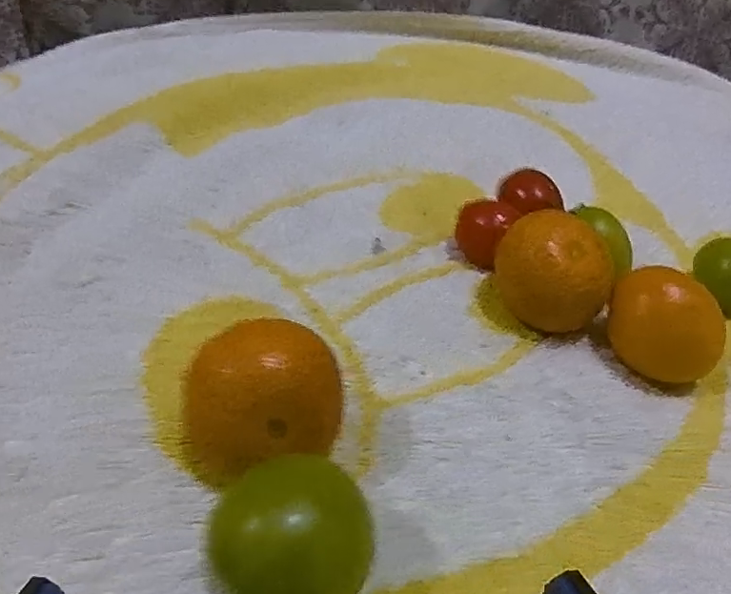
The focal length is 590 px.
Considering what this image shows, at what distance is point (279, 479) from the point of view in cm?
10.8

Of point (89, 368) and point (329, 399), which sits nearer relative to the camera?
point (329, 399)

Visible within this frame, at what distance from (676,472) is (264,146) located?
21.9 centimetres

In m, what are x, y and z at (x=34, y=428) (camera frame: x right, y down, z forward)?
(-0.092, 0.034, 0.141)

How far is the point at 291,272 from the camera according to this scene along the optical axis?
202 millimetres

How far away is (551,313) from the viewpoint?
0.177 meters

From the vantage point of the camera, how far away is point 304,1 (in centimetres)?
50.3

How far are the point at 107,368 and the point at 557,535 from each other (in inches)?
5.28

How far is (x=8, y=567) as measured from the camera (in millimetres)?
109

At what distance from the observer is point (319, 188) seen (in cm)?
24.7

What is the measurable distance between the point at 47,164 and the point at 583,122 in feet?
0.981

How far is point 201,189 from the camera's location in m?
0.237

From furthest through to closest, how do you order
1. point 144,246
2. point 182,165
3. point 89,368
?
1. point 182,165
2. point 144,246
3. point 89,368

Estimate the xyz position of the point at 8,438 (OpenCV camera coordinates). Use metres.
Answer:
(-0.100, 0.036, 0.138)

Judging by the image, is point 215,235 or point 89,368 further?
point 215,235

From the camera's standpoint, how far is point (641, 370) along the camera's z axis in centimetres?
17.2

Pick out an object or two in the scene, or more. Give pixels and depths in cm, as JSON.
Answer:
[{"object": "green tomato", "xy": [292, 540], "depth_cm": 9.9}]

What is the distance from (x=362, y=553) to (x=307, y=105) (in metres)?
0.258
